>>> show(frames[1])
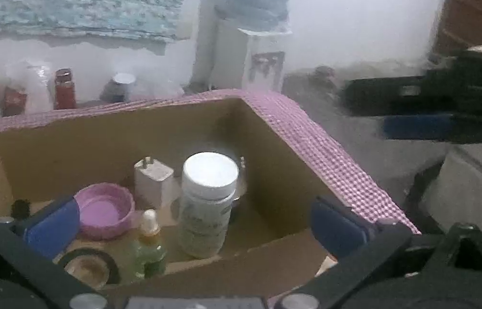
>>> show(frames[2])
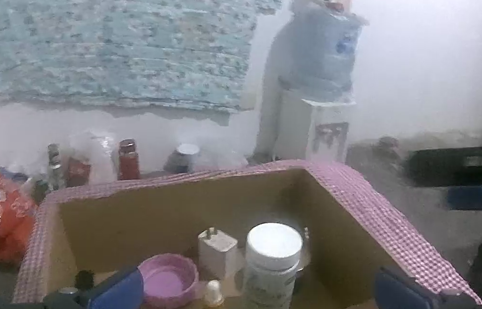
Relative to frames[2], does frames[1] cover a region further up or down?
down
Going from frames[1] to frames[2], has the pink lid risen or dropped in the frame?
dropped
